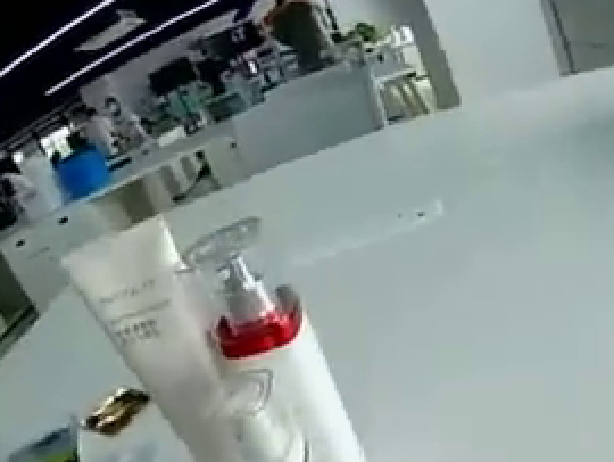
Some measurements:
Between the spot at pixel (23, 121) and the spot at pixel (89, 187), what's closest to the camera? the spot at pixel (89, 187)
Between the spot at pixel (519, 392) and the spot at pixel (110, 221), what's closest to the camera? the spot at pixel (519, 392)
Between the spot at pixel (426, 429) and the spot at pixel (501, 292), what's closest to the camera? the spot at pixel (426, 429)
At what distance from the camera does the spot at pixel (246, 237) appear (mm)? 202 millimetres
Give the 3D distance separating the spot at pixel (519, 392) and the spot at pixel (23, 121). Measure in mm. 6083 millimetres
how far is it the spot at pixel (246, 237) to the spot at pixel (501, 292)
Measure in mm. 263 millimetres
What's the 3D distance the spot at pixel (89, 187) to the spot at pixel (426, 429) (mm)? 2885 millimetres
